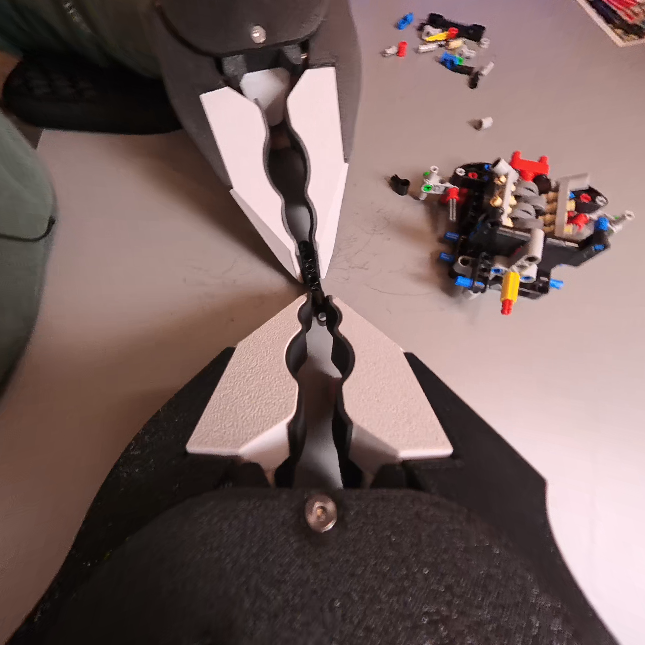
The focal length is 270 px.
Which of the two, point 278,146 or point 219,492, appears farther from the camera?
point 278,146

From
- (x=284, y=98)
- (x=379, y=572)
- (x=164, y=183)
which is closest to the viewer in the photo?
(x=379, y=572)

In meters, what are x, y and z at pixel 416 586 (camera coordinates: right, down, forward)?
(0.014, 0.040, 0.041)

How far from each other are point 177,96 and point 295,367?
0.446 feet

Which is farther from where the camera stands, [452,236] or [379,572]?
[452,236]

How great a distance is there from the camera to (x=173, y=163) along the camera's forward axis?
0.711ft

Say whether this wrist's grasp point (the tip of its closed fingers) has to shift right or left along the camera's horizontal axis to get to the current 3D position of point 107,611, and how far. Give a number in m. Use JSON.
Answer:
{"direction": "left", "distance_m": 0.031}

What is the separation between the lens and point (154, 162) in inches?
8.58

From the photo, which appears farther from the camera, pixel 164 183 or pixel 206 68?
pixel 164 183

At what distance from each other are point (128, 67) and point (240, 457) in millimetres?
316

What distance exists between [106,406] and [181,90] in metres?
0.168

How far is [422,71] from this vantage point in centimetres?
24.4

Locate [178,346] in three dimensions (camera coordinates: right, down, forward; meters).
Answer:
(-0.088, 0.015, 0.165)

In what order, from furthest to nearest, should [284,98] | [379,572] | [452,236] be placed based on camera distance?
[452,236]
[284,98]
[379,572]

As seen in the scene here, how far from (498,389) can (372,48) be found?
0.321 metres

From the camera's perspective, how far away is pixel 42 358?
0.543 ft

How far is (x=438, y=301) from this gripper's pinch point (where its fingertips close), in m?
0.074

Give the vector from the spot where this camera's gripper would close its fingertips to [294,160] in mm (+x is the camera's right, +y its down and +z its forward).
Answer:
(-22, -113, 61)

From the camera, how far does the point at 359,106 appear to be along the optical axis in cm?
23.1

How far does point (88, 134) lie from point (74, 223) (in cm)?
9.6

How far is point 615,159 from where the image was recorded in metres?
0.201

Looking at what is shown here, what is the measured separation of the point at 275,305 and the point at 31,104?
0.274m

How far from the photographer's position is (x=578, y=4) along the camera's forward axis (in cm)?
26.9

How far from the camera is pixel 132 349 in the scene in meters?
0.166

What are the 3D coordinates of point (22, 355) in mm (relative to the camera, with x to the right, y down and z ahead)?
(-185, 20, 167)

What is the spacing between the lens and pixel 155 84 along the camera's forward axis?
222 mm

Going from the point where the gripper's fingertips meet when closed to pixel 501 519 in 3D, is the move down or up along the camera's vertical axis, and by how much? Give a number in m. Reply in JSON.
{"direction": "down", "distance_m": 0.052}
